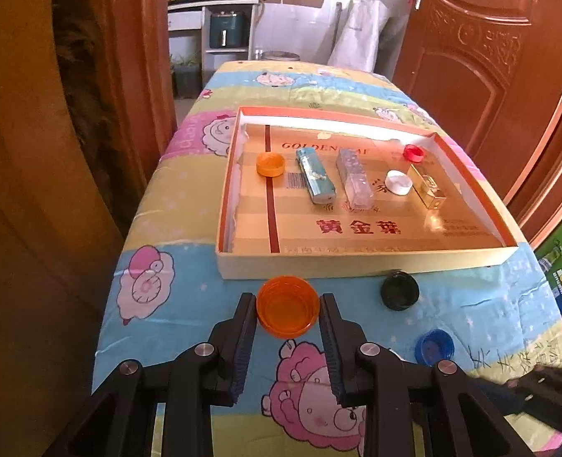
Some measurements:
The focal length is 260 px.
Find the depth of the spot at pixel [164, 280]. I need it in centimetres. about 17.4 cm
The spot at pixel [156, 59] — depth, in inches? about 9.1 in
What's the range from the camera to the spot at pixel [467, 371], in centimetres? about 13.8 cm
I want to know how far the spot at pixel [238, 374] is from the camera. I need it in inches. about 2.9 in
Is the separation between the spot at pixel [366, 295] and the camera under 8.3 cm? no
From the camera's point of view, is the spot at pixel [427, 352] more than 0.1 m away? yes
